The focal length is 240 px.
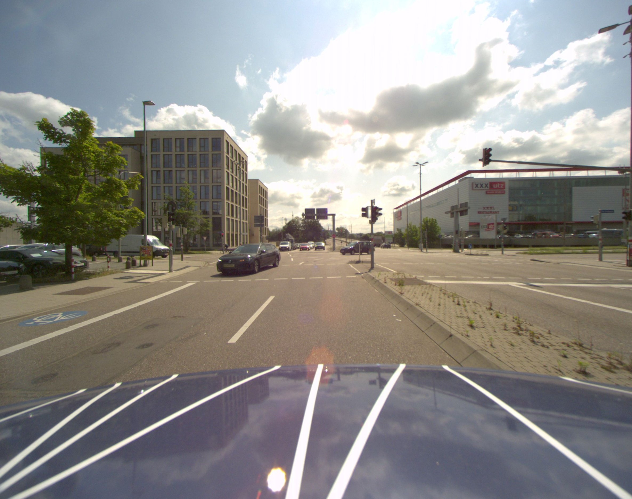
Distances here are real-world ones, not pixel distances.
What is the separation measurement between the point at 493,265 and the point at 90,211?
21082 millimetres

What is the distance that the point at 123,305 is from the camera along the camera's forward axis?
6.88 meters

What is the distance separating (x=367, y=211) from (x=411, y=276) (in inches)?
157

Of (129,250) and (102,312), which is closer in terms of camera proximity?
(102,312)

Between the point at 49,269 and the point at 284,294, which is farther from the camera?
the point at 49,269

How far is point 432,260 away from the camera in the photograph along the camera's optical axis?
19.0 metres

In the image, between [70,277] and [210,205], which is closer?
[70,277]

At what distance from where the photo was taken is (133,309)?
257 inches

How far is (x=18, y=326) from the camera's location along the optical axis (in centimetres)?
537

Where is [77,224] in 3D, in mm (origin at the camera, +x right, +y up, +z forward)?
(-9369, 993, 9711)

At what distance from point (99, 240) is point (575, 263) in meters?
26.8

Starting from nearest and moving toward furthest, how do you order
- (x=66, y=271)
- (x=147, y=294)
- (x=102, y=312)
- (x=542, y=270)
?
(x=102, y=312)
(x=147, y=294)
(x=66, y=271)
(x=542, y=270)

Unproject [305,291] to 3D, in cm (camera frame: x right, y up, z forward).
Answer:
(-34, -135, 791)

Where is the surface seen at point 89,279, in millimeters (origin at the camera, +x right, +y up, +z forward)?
(-9598, -1283, 10558)

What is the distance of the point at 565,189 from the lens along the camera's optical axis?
40.3m

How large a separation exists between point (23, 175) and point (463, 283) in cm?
1683

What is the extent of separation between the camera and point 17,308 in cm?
659

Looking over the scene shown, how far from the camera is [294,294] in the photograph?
759cm

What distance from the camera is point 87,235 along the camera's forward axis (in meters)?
10.3

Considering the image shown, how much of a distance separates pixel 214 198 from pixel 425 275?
52569 millimetres

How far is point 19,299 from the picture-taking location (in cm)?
739

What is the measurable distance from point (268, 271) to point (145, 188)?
30.9 feet

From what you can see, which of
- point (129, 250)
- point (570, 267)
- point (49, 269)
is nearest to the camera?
point (49, 269)
